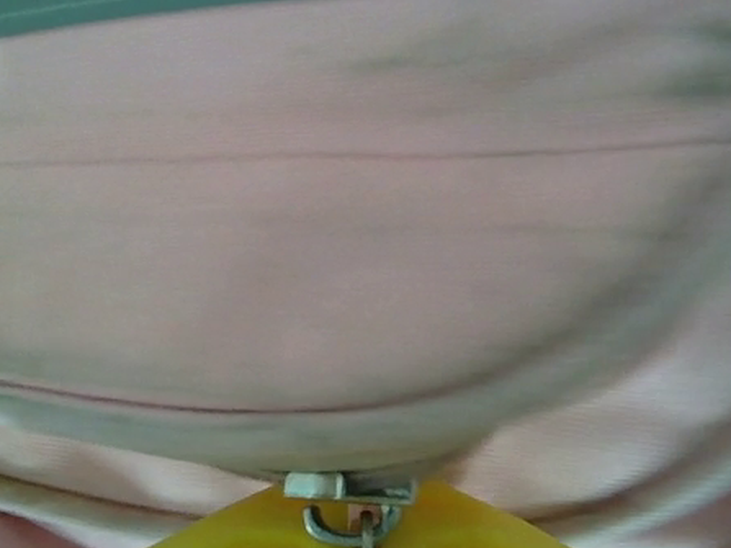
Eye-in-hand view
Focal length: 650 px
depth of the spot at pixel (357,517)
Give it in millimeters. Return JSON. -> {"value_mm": 77}
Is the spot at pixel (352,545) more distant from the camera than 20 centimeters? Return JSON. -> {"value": false}
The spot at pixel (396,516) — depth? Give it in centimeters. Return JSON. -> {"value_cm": 7.7}
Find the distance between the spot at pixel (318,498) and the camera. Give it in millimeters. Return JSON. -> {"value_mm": 81}
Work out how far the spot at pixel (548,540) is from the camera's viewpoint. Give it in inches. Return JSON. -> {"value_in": 2.8}
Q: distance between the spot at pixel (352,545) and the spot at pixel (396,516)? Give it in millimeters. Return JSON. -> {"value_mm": 8}
